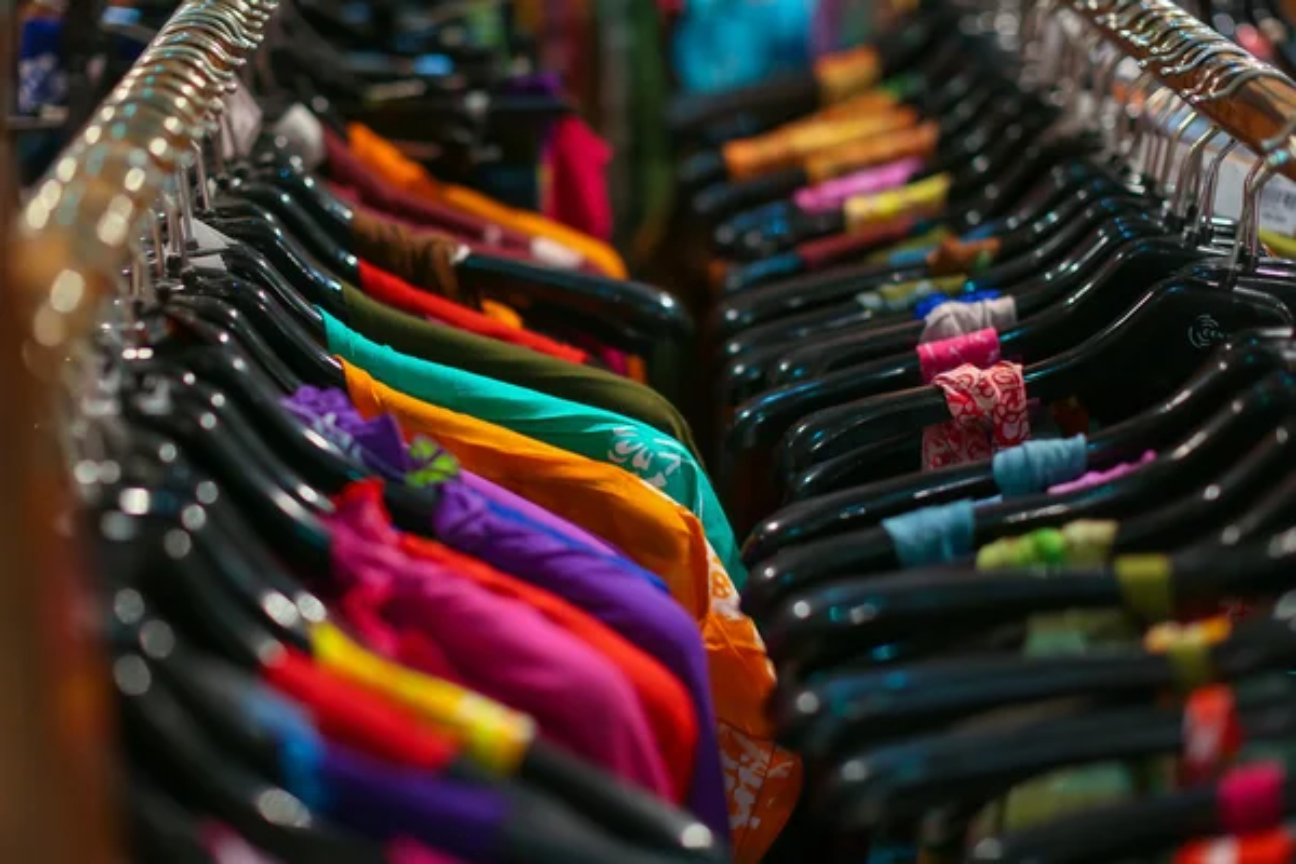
Input: What's the as-the-crow-flies distance from the turquoise fabric at (554,426) to the purple shirt at (584,590)? (Unit: cm) Tell me briefly.
Output: roughly 19.2cm
Input: please estimate depth for the magenta shirt at (493,651)
(Unit: cm) Tell me briefly.
Output: Depth: 108.7cm.
Input: What's the z-distance of the purple shirt at (584,590) from the camera? (Unit: cm) Tell me briefly.
Output: Depth: 115.3cm.
Input: From where this photo was taken, how far away is the orange shirt at (655,551)? (Unit: cm) Tell me briefly.
Output: About 124.1cm.
